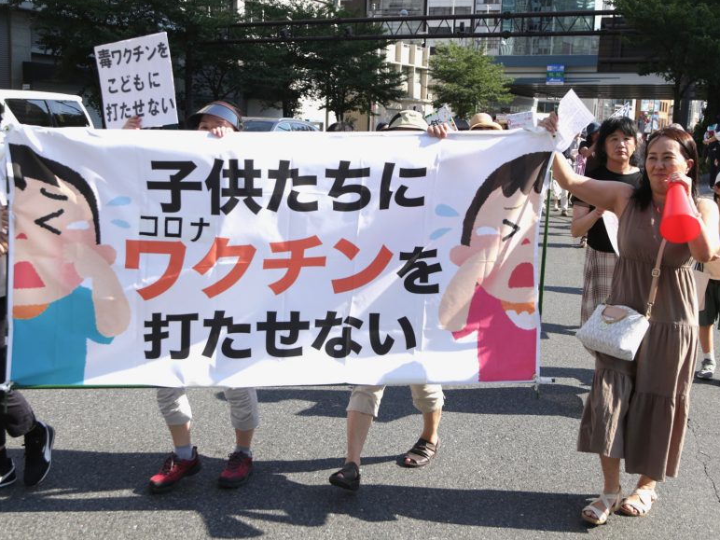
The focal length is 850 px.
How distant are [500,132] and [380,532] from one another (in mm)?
1881

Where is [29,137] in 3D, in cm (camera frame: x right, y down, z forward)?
(-147, -59, 377)

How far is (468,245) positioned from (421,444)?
113 centimetres

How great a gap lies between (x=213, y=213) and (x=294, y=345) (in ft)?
2.33

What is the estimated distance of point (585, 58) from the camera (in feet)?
204

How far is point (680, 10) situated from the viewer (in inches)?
974

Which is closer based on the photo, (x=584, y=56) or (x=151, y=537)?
(x=151, y=537)

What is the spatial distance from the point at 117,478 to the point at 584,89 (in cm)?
6946

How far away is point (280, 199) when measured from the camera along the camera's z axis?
3.91 meters

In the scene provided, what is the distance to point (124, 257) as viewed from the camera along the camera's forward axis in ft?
12.6

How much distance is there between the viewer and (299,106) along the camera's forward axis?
45214mm

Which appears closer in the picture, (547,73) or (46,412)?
(46,412)

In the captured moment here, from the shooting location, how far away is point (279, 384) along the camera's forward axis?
388 centimetres

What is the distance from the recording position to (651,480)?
387cm

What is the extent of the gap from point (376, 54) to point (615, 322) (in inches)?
1664

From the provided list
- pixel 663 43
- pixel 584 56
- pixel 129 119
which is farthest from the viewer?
pixel 584 56

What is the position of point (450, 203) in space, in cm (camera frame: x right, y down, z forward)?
(42, -31, 400)

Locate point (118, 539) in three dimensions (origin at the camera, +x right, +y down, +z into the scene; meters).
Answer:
(-0.99, 1.11, 3.49)

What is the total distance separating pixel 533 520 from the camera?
378 cm

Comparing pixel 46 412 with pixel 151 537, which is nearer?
pixel 151 537

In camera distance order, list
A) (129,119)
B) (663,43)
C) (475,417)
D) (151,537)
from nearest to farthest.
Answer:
(151,537) < (129,119) < (475,417) < (663,43)

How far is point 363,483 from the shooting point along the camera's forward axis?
415cm

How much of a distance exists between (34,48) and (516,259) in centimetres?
3362
